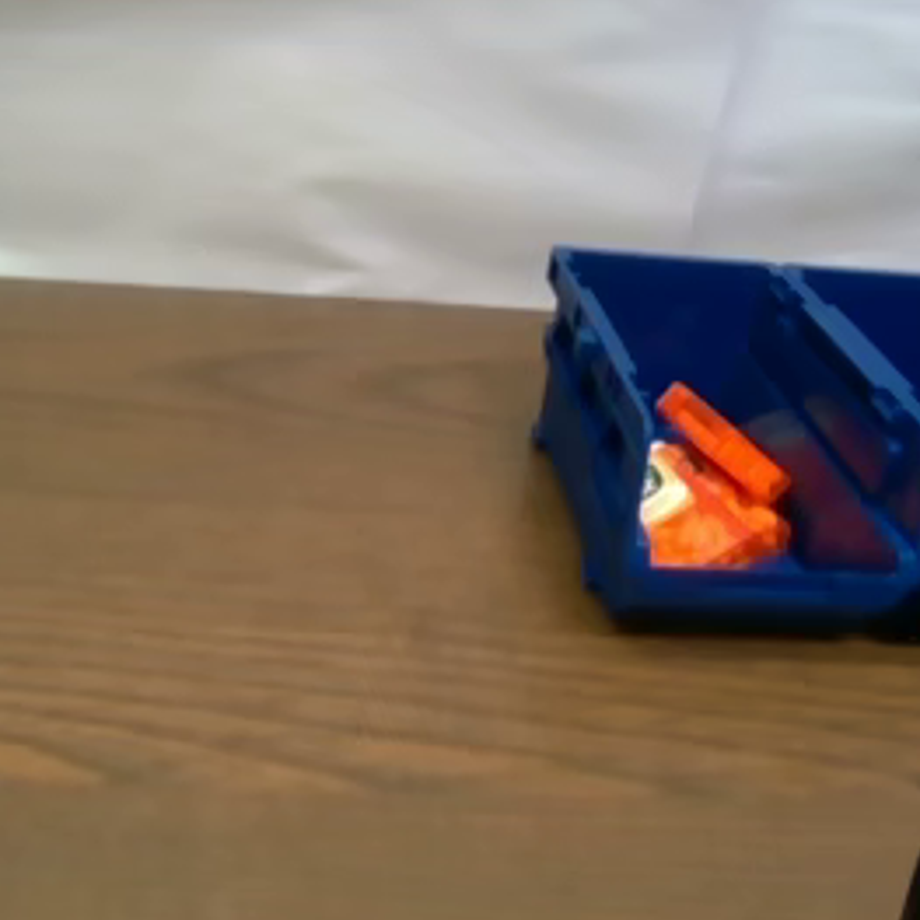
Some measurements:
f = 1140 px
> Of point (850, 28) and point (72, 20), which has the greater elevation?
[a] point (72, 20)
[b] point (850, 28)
b
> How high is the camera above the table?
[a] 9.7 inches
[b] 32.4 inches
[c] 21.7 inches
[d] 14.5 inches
a
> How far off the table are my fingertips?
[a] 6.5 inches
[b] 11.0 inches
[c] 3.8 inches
a
